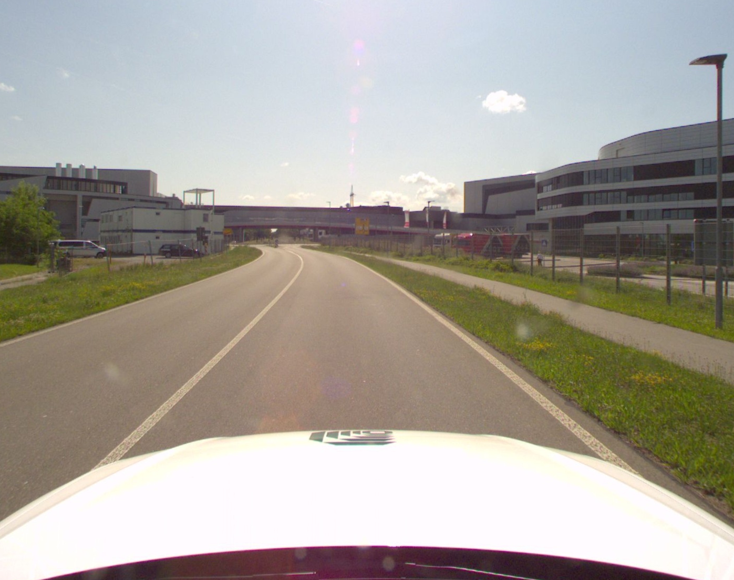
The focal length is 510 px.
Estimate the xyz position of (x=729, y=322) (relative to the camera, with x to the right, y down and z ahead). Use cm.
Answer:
(713, 60, 1054)

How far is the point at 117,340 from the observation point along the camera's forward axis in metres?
8.04

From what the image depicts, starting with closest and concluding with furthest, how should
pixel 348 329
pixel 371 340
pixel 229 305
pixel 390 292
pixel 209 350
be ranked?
pixel 209 350, pixel 371 340, pixel 348 329, pixel 229 305, pixel 390 292

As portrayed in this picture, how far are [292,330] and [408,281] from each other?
29.2 feet

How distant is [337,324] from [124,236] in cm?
5957

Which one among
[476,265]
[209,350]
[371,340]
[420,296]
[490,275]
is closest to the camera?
[209,350]

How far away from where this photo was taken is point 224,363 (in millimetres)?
6448

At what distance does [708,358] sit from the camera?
7.48m

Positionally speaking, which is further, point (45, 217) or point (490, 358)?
point (45, 217)

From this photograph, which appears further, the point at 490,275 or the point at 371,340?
the point at 490,275

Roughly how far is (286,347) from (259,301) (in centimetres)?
579

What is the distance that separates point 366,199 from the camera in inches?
2777

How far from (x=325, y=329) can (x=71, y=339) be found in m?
4.13

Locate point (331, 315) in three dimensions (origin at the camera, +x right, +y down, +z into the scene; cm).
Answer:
(-74, 48, 1037)

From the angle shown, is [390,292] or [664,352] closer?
[664,352]

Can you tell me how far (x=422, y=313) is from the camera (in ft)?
34.7

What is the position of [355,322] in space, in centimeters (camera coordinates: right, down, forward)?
(-24, 57, 958)

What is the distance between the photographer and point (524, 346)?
7069 mm

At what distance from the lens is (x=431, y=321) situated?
9622mm

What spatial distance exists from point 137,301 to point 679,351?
11871 mm

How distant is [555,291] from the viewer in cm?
1581

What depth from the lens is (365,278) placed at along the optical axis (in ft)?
65.0

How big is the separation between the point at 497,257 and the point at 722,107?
1790 centimetres
